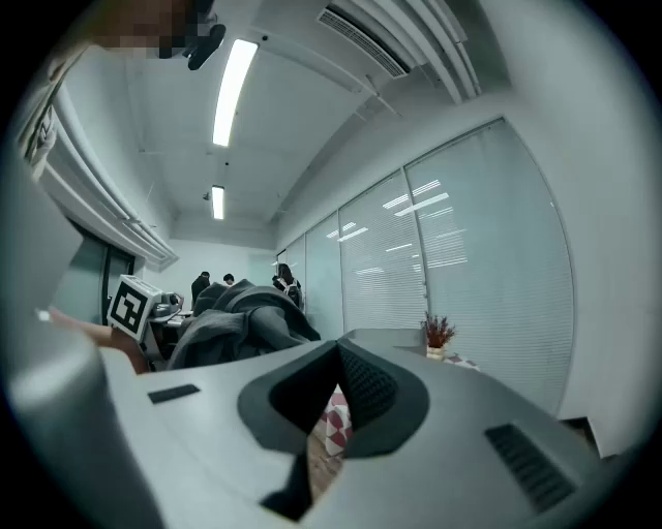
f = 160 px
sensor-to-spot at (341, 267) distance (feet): 6.7
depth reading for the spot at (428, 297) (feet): 3.7
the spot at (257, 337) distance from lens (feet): 0.6
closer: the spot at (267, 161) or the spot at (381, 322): spot at (381, 322)
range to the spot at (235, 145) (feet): 6.0
